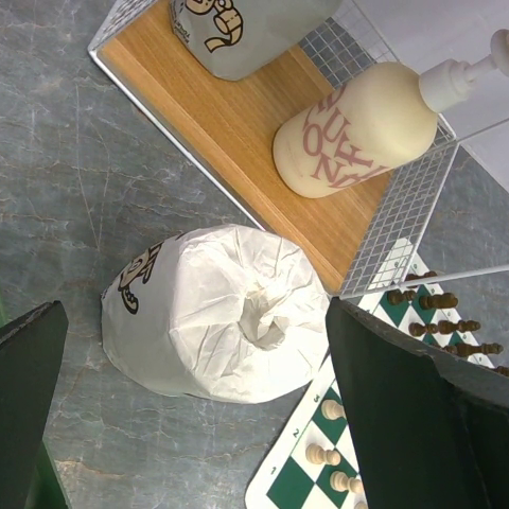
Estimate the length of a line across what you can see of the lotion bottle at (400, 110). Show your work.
Physical size ≈ 7.3 cm
Opposite edges: (372, 66), (426, 149)
Apparent size = √((426 - 372)² + (149 - 66)²) = 99 px
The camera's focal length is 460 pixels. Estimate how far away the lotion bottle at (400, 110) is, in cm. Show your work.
Distance from the camera = focal length · physical size / apparent size = 460 · 7.3 / 99 = 33.9 cm
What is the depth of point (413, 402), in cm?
9.0
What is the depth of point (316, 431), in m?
0.39
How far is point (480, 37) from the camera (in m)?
0.50
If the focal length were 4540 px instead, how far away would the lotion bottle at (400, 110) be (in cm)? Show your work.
Distance from the camera = focal length · physical size / apparent size = 4540 · 7.3 / 99 = 334.8 cm
